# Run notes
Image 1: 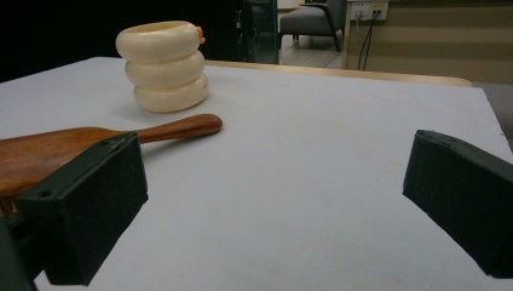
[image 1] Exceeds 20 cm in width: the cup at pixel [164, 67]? no
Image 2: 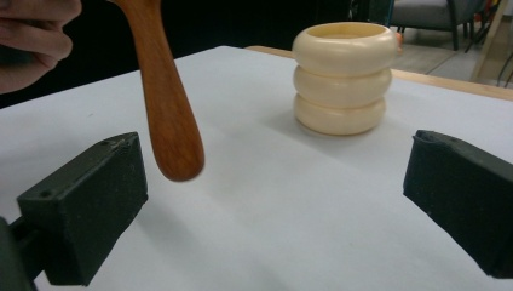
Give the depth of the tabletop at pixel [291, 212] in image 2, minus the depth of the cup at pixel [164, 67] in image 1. -11.0 cm
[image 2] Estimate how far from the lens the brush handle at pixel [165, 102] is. 14.8 cm
